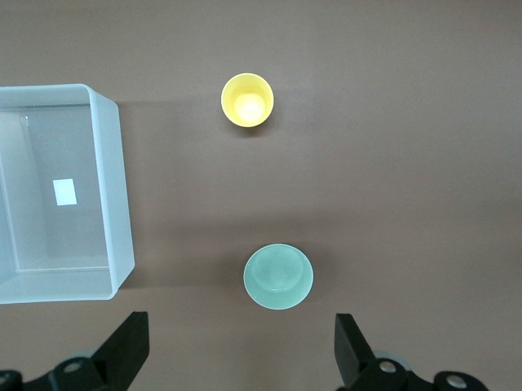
(1) How wide should I open the fingers to get around the mint-green bowl at pixel x=278, y=277?
Solution: 12.4 cm
